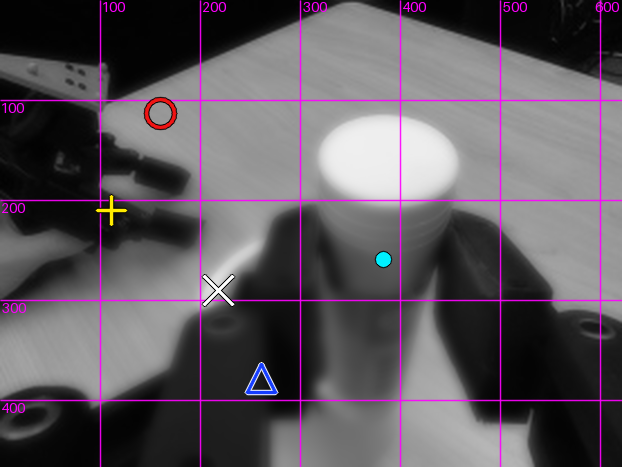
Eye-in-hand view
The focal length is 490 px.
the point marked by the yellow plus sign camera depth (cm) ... 31.8
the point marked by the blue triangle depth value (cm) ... 6.1
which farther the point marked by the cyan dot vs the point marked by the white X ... point marked by the white X
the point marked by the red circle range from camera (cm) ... 52.3
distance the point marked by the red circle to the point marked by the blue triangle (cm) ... 50.7
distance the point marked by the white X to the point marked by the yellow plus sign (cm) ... 14.1
